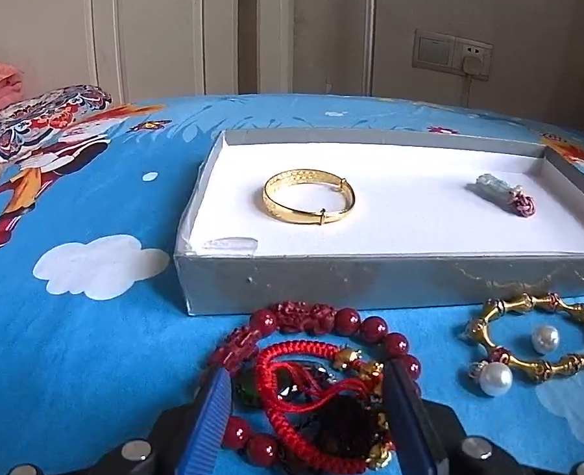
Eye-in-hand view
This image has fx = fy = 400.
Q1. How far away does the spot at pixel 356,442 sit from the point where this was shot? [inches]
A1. Close to 4.4 inches.

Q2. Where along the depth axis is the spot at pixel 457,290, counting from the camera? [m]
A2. Approximately 0.175 meters.

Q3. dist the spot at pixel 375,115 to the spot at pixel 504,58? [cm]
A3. approx 53.5 centimeters

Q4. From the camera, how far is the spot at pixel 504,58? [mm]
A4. About 745 millimeters.

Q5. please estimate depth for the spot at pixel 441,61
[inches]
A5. The depth is 31.1 inches.

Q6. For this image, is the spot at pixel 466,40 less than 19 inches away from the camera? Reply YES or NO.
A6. NO

